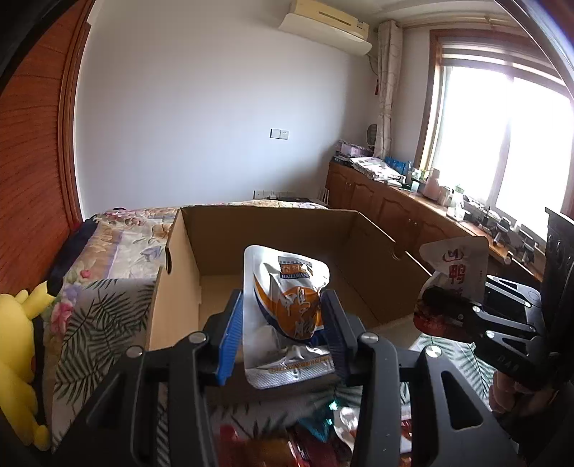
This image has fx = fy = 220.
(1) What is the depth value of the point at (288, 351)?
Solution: 108 mm
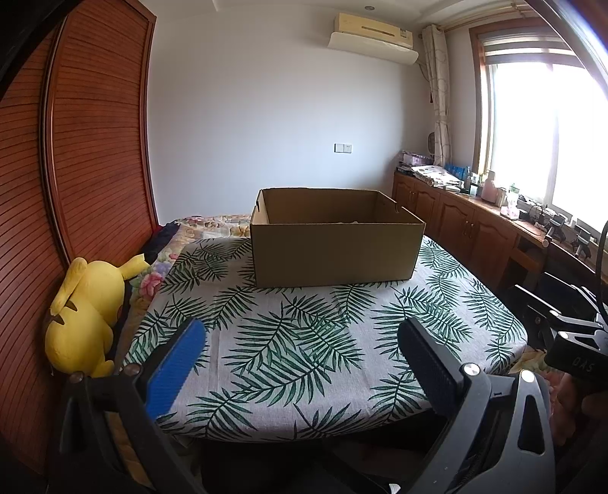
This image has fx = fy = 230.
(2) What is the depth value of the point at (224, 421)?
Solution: 188 mm
